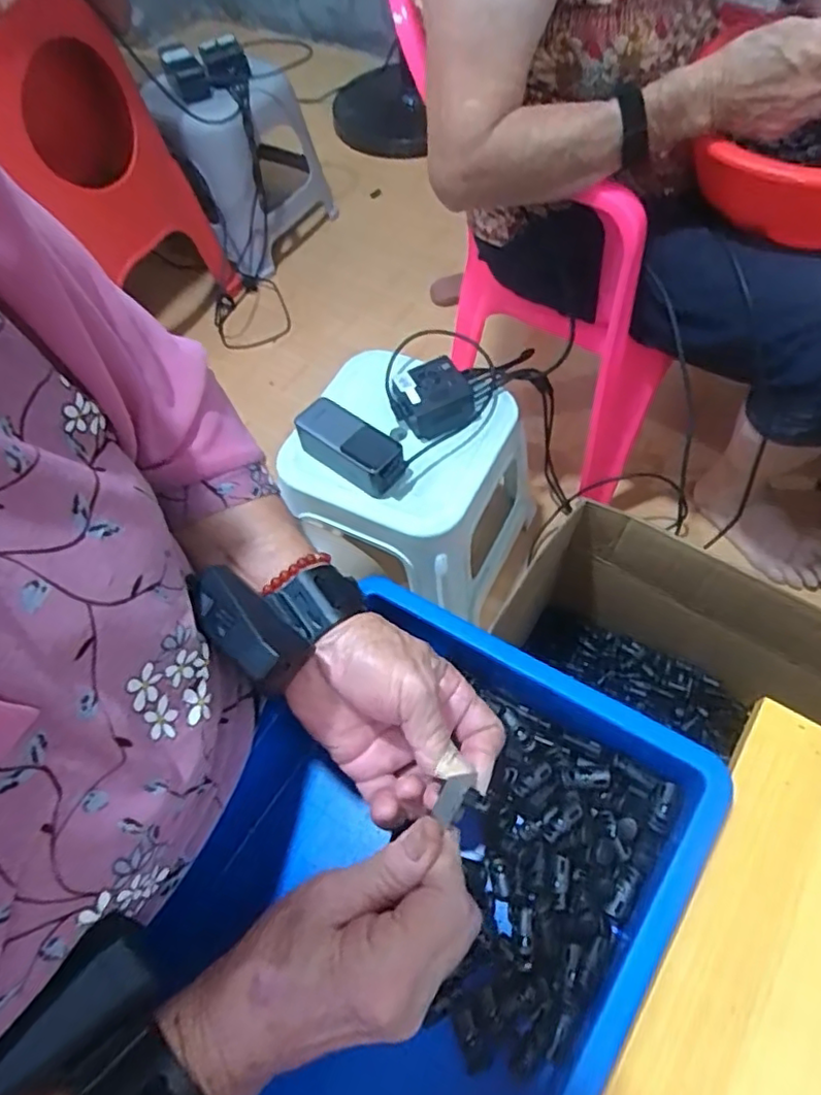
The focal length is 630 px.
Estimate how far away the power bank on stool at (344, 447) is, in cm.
74.0
